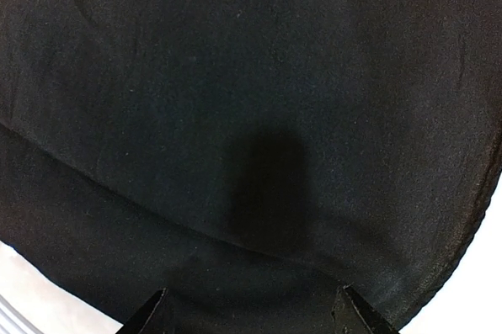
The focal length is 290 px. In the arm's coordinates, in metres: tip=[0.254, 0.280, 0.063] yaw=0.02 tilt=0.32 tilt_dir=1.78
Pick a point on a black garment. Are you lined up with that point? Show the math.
Black garment: at (244, 135)
Going straight down, the gripper lands at: (259, 249)
Gap right in the picture ≈ -0.006 m
Gap up in the picture ≈ 0.058 m
Picture right, in the arm's axes = (cos(yaw), sin(yaw)) = (cos(0.02), sin(0.02)) = (1.000, 0.020)
Picture up, in the arm's axes = (-sin(yaw), cos(yaw)) = (-0.020, 1.000)
Move = gap right * picture right + gap up * picture up = -0.006 * (1.000, 0.020) + 0.058 * (-0.020, 1.000) = (-0.007, 0.058) m
Goal = tip + move = (0.254, 0.280) + (-0.007, 0.058) = (0.247, 0.338) m
Length of the move = sqrt((-0.007)^2 + 0.058^2) = 0.058 m
Lined up (within 0.02 m)? 0.058 >= 0.02, so no
